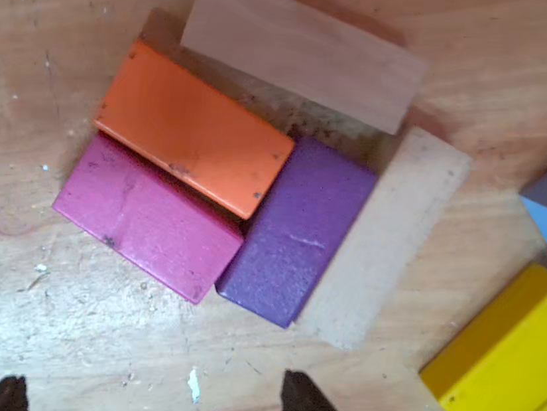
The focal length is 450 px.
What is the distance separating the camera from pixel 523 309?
194mm

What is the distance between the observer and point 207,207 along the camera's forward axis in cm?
15.8

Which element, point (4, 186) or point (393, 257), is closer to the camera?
point (4, 186)

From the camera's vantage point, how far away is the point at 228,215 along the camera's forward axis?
0.551 feet

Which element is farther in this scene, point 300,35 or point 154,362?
point 154,362

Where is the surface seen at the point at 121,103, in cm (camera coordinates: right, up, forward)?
(-4.8, 3.0, 13.3)

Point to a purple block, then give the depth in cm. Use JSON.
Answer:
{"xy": [297, 233], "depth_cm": 16.1}

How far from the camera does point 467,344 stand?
200 mm

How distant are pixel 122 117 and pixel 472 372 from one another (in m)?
0.152

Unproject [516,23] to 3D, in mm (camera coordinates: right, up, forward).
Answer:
(80, 59, 173)

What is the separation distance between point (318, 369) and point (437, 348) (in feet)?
0.154

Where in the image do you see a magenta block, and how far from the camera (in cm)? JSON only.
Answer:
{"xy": [147, 216], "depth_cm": 14.7}

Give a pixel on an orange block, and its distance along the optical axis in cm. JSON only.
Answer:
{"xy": [193, 129], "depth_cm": 14.2}

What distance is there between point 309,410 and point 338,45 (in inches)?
3.99

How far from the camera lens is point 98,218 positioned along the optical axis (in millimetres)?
142

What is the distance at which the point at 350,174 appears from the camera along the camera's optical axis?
15.9 centimetres

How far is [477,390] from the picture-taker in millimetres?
195

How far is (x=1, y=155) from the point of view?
142 mm

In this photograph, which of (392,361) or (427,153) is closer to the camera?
(427,153)

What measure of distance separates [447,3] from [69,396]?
197 mm
